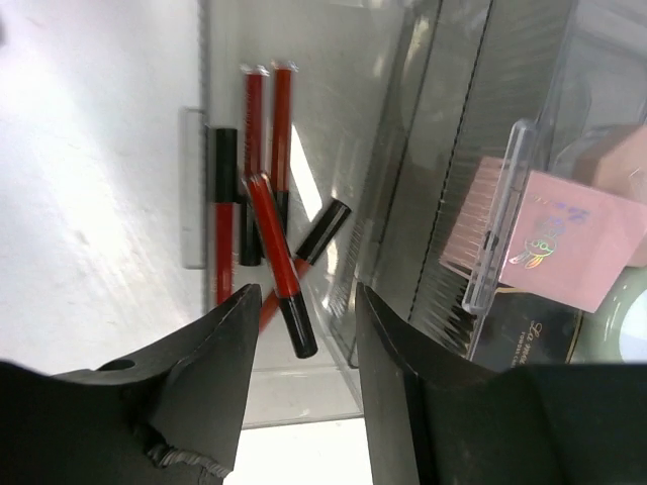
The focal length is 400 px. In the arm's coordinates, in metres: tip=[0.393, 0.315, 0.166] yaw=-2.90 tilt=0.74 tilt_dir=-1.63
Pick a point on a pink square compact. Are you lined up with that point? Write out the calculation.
Pink square compact: at (578, 232)
Spot straight below the gripper: (281, 258)
Offset right in the picture: about 0.117 m
Offset up in the picture: about 0.020 m
Picture right, in the arm's axes = (cos(yaw), sin(yaw)) = (cos(-2.90), sin(-2.90)) = (-0.971, -0.239)
Picture up, in the arm's axes = (-sin(yaw), cos(yaw)) = (0.239, -0.971)
Move = offset right * picture right + offset up * picture up = 0.117 * (-0.971, -0.239) + 0.020 * (0.239, -0.971) = (-0.109, -0.047) m
Goal = tip + move = (0.393, 0.315) + (-0.109, -0.047) = (0.284, 0.268) m
Length of the move = sqrt((-0.109)^2 + (-0.047)^2) = 0.119 m
Lined up (within 0.02 m)? 0.119 >= 0.02, so no
